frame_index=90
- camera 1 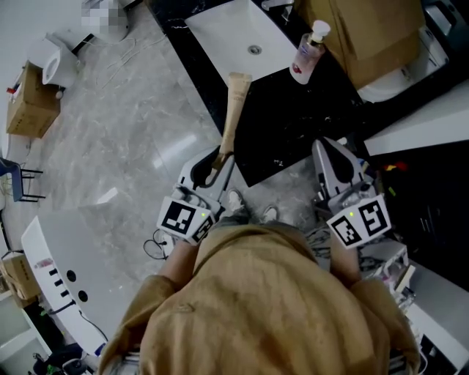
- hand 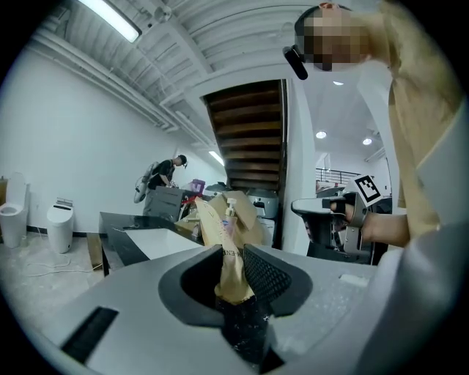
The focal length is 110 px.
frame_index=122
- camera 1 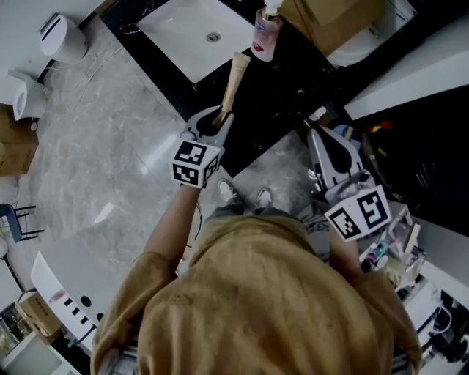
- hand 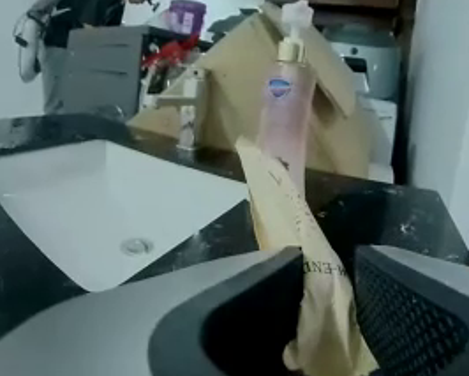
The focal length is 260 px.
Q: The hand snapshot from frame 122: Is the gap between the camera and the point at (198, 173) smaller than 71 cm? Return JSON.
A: {"value": true}
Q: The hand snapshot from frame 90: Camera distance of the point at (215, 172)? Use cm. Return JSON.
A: {"value_cm": 493}
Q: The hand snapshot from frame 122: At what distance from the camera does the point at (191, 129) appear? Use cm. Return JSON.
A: {"value_cm": 59}
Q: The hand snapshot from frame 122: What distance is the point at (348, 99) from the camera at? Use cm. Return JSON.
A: {"value_cm": 47}
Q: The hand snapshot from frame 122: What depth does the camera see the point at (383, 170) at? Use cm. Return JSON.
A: {"value_cm": 86}
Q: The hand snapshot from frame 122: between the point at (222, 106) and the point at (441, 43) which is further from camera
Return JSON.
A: {"value": "point at (441, 43)"}
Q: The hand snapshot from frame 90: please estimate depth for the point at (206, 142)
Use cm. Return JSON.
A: {"value_cm": 306}
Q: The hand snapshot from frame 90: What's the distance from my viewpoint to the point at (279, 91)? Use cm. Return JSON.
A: {"value_cm": 124}
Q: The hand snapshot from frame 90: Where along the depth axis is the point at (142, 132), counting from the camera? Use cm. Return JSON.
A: {"value_cm": 190}
